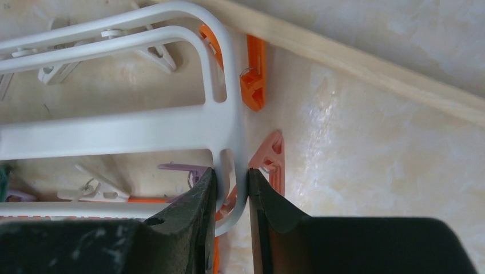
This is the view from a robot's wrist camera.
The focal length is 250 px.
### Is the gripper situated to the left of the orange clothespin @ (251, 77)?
Yes

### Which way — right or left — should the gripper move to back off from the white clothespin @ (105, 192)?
Right

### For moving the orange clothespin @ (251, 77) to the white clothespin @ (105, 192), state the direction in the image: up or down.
Down

